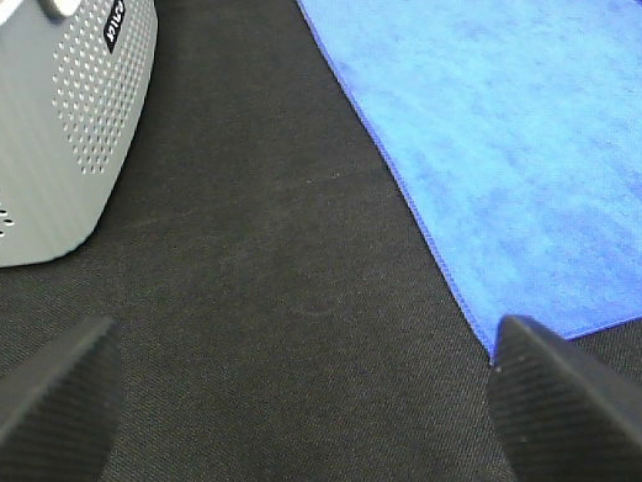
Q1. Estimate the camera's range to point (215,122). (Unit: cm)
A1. 52.5cm

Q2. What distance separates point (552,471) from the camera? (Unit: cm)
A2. 10.1cm

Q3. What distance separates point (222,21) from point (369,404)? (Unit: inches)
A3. 16.9in

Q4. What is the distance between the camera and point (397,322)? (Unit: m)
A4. 0.406m

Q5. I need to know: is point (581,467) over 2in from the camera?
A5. Yes

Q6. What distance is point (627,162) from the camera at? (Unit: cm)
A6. 49.1cm

